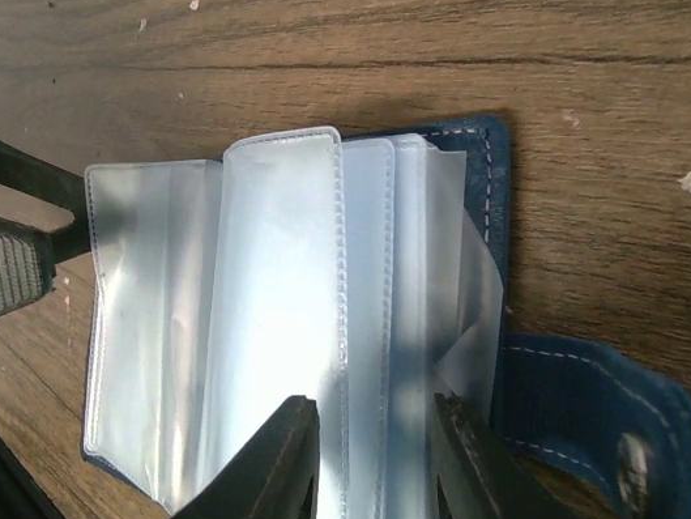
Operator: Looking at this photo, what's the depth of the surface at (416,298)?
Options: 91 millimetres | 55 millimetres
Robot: 91 millimetres
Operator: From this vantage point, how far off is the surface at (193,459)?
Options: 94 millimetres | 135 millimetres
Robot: 135 millimetres
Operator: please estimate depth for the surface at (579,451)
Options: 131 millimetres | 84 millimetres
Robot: 84 millimetres
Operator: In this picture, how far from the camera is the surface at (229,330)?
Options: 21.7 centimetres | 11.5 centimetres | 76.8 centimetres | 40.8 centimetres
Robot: 11.5 centimetres
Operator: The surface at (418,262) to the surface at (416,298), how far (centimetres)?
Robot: 0.7 centimetres.
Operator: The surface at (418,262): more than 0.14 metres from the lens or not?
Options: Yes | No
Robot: No
